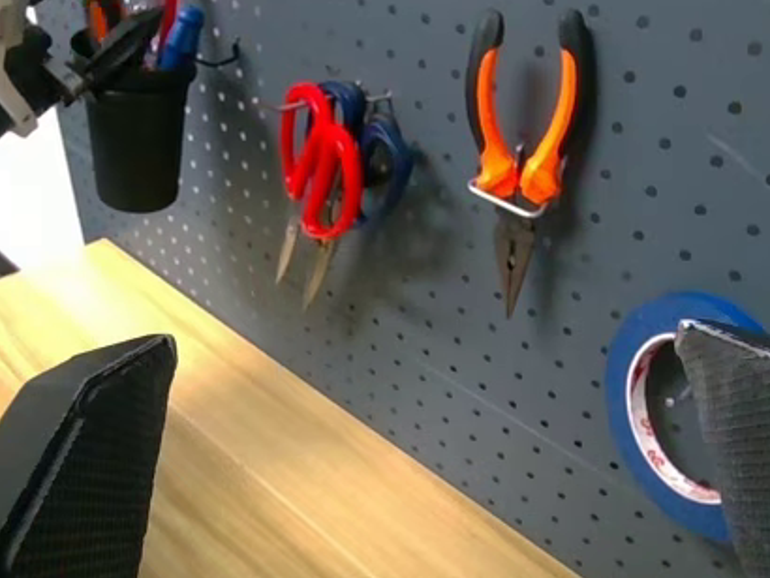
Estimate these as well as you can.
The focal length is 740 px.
If this photo were mirrored horizontally, would the orange-and-black pliers at column 524, row 190 appear to the left or right of the black cup at column 136, row 115?
left

If the black cup at column 136, row 115 and the orange-and-black pliers at column 524, row 190 swapped places, which way would the black cup at column 136, row 115 have to move across the image, right or left?
right

